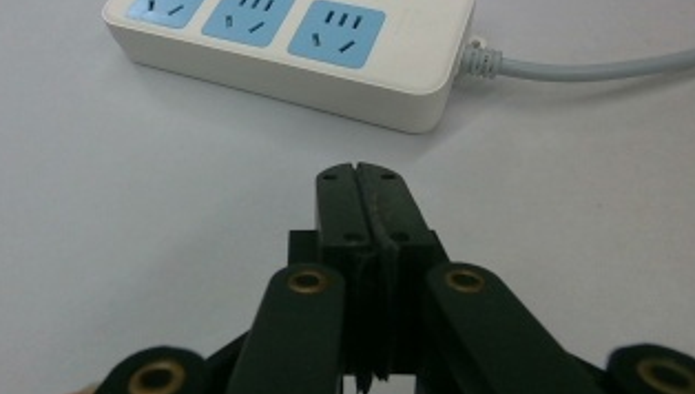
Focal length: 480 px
### the camera and the strip at column 291, row 27 less than 98 mm apart?
1: No 2: Yes
1

### Does pixel column 578, row 52 appear deeper in the image than pixel column 111, row 271?
1: No 2: Yes
2

### depth of pixel column 512, row 80
1: 75 mm 2: 130 mm 3: 225 mm
3

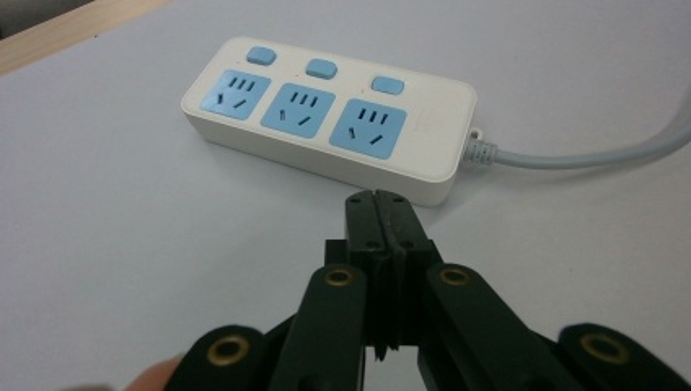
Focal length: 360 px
### the camera and pixel column 360, row 49 less than 620 mm apart?
1: Yes 2: No
1

### Does the blue switches at column 387, row 83 appear deeper in the image than pixel column 426, row 243?
1: Yes 2: No
1

### depth of pixel column 312, row 188
1: 122 mm 2: 213 mm
2

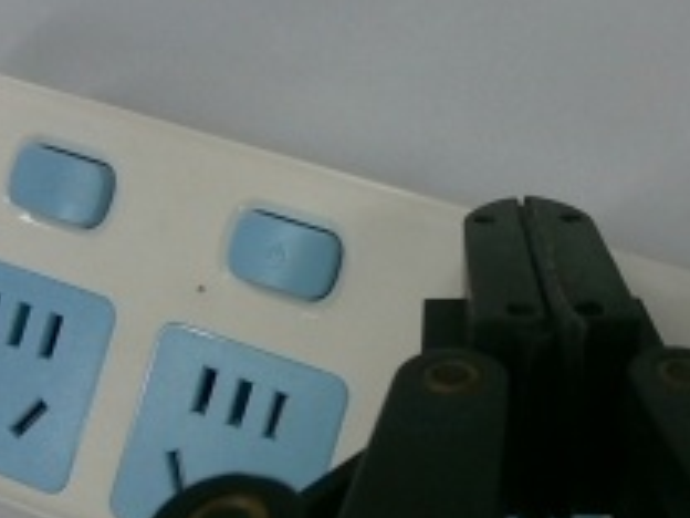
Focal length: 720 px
### the camera and pixel column 482, row 187 less than 62 mm apart?
1: No 2: Yes
1

### Does pixel column 190, row 280 appear deeper in the image than pixel column 323, row 24?
1: Yes 2: No
2

### depth of pixel column 94, row 131
1: 132 mm 2: 262 mm
1

